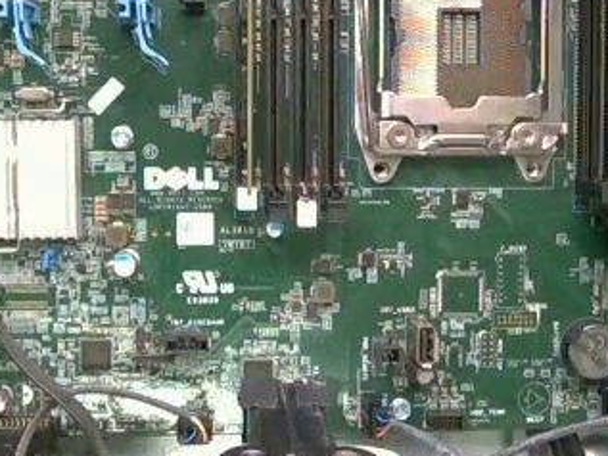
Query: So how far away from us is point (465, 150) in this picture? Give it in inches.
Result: 10.8 inches
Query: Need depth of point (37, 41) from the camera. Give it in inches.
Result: 10.1 inches
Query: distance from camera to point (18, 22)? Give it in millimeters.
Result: 241 millimeters
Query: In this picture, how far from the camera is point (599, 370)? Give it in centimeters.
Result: 28.7 centimeters
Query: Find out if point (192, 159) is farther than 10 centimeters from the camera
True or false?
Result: True
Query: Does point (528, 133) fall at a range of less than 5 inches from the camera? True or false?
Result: False
